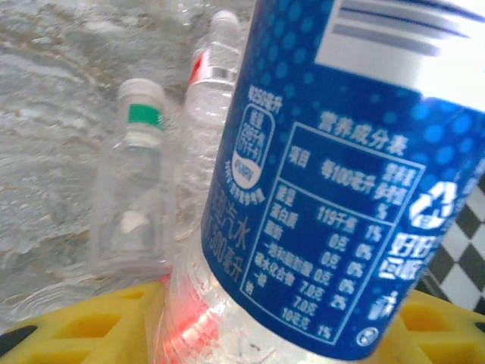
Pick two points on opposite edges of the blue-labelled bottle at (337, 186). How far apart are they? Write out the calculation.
True size ≈ 4.4 cm
Endpoints: (219, 150), (451, 222)
Apparent size = sqrt((451 - 219)^2 + (222 - 150)^2) = 243 px
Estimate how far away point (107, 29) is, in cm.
32.0
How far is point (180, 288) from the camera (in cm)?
7.0
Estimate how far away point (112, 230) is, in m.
0.199
